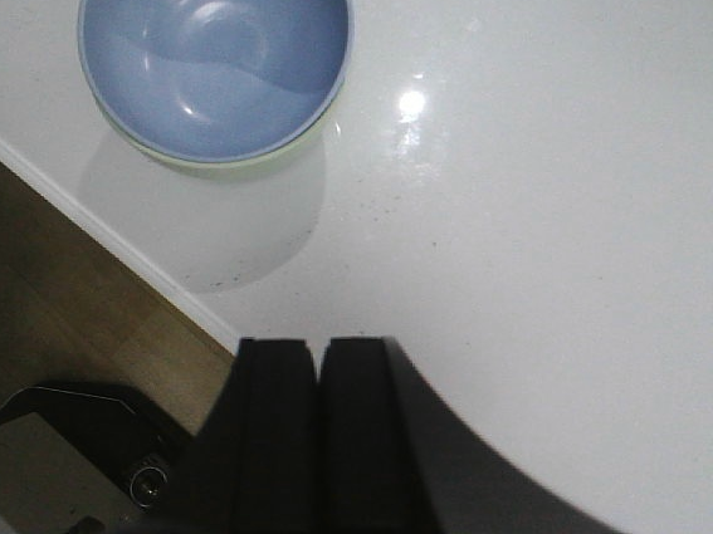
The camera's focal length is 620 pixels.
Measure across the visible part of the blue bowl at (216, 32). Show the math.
Real span ~ 13.2 cm
Edge pixels: (79, 48), (348, 48)
Apparent span = 348 - 79 = 269 px
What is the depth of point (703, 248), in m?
0.341
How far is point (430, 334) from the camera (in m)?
0.325
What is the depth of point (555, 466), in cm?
30.2
